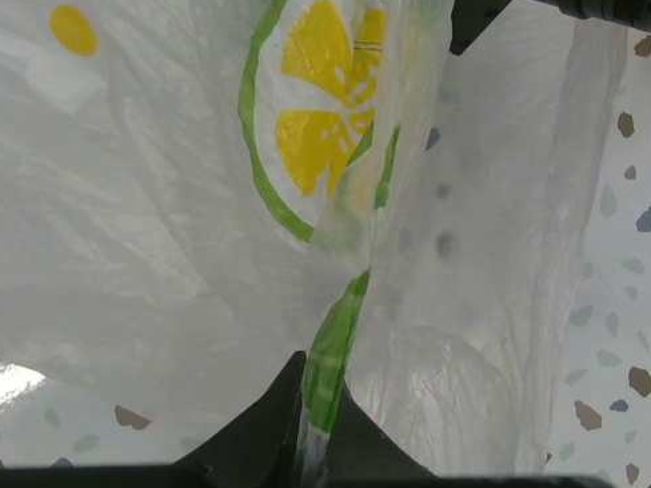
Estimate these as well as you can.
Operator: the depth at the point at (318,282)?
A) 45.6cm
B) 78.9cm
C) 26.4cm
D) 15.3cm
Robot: C) 26.4cm
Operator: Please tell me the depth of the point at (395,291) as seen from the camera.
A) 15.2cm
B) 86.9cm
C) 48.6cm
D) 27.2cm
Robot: D) 27.2cm
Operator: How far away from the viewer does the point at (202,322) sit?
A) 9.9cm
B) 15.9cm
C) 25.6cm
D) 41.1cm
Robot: C) 25.6cm
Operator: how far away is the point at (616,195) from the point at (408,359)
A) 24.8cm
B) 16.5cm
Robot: B) 16.5cm
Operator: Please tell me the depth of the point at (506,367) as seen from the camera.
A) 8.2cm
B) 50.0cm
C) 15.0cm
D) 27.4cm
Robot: D) 27.4cm
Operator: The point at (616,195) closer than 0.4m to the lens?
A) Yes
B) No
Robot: A) Yes
